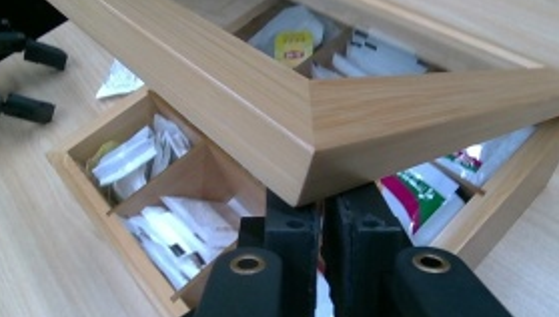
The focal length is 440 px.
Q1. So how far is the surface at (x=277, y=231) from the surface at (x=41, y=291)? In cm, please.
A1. 30.3 cm

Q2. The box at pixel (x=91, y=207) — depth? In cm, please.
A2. 24.9 cm

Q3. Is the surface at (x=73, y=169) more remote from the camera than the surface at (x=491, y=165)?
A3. yes

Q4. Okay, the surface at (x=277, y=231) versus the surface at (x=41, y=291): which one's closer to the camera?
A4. the surface at (x=277, y=231)

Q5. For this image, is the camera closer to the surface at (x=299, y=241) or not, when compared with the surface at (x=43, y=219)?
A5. yes

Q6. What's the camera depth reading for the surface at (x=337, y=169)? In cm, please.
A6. 8.3 cm

